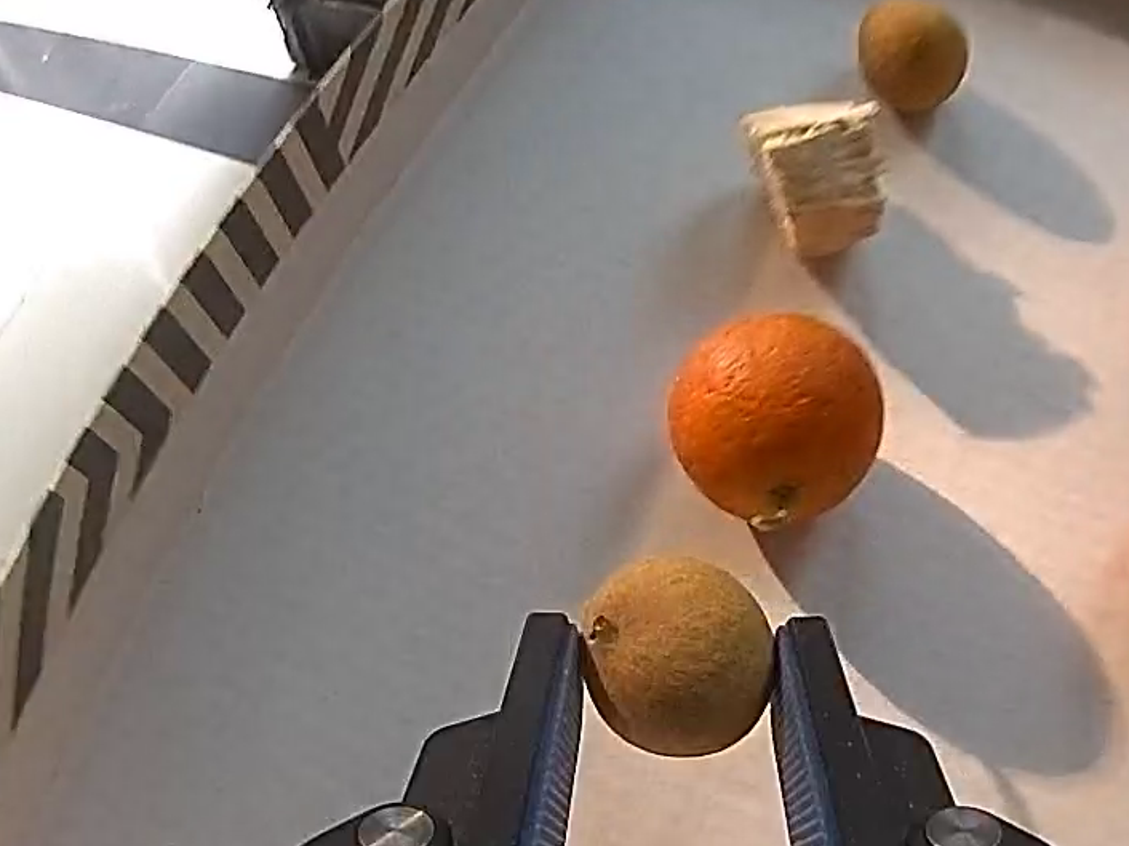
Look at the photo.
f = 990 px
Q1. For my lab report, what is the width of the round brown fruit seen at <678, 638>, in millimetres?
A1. Approx. 22 mm

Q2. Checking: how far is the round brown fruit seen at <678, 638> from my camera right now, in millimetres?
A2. Approx. 111 mm

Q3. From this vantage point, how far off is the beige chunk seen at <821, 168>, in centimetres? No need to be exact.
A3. Approx. 16 cm

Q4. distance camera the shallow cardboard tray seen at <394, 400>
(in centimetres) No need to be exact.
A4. Approx. 17 cm

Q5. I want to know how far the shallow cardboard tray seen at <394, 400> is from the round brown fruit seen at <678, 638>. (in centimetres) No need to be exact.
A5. Approx. 8 cm

